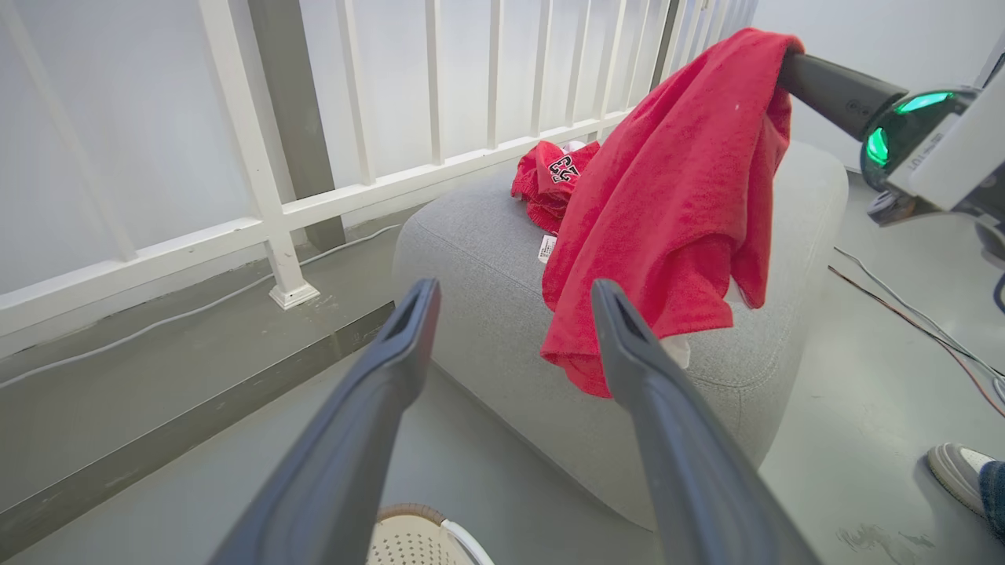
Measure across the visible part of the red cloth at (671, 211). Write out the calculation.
Actual span ~ 12.1 cm
Edges: (575, 197), (770, 227)
Apparent span = sqrt((770 - 575)**2 + (227 - 197)**2) = 197 px
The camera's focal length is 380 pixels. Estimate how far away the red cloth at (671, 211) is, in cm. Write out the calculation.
Depth = focal length * actual span / apparent span = 380 * 12.1 / 197 = 23.3 cm
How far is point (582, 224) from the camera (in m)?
0.273
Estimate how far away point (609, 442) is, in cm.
40.9
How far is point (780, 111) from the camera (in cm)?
20.8
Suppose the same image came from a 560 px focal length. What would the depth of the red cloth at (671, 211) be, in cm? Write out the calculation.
Depth = focal length * actual span / apparent span = 560 * 12.1 / 197 = 34.4 cm
